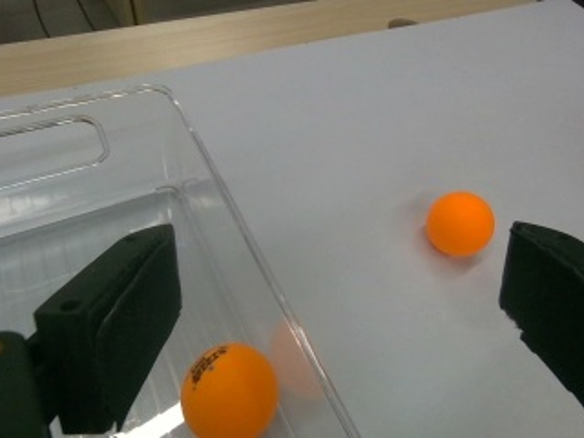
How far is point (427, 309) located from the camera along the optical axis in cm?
23.0

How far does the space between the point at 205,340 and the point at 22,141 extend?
18.1 cm

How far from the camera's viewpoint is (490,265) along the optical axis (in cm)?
25.4

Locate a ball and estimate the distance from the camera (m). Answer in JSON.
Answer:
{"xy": [460, 223], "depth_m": 0.228}

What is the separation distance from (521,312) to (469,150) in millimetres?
261

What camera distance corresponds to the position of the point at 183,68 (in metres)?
0.324

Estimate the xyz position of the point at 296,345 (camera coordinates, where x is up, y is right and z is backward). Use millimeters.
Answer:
(-43, 2, -134)

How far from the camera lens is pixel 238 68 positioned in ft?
1.093

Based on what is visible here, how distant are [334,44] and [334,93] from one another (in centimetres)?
7.4

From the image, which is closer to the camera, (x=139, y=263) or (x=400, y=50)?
(x=139, y=263)

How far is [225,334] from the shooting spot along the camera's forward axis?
20.7cm

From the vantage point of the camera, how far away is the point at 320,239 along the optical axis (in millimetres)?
248

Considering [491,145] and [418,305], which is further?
[491,145]

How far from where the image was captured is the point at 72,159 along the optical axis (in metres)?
0.258

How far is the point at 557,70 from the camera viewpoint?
0.407 meters

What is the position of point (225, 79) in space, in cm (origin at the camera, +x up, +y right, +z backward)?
(11.4, -5.4, -32.3)

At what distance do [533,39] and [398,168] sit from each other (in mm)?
294

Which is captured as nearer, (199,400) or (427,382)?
(199,400)
